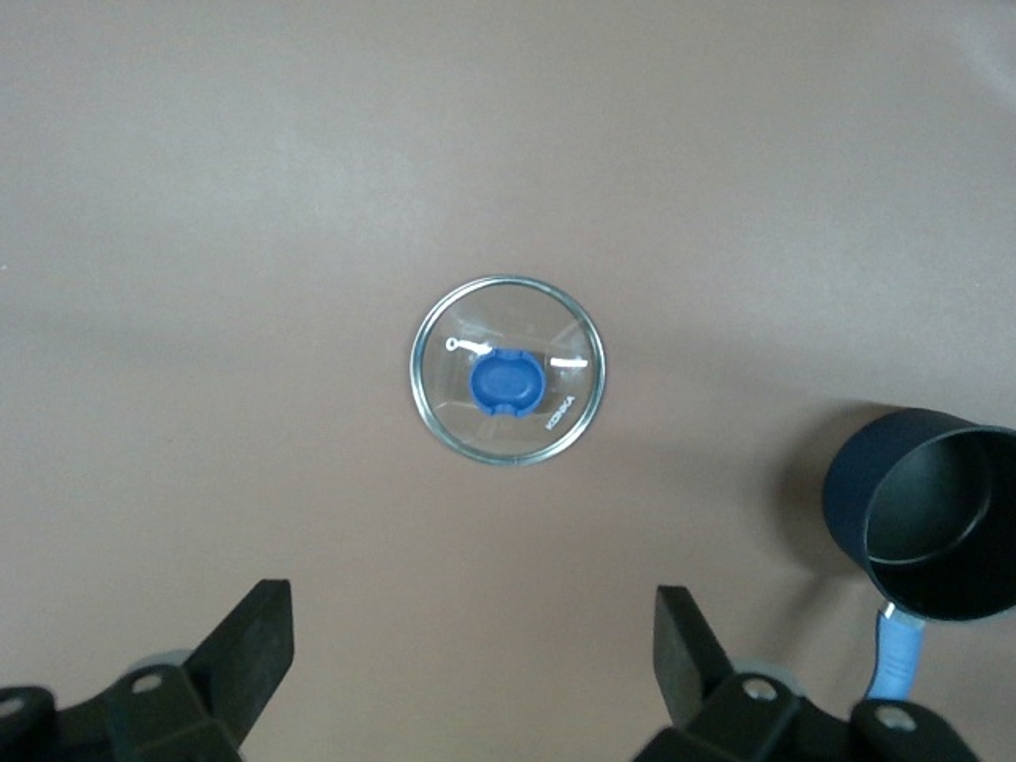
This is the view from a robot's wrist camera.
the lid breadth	0.172 meters
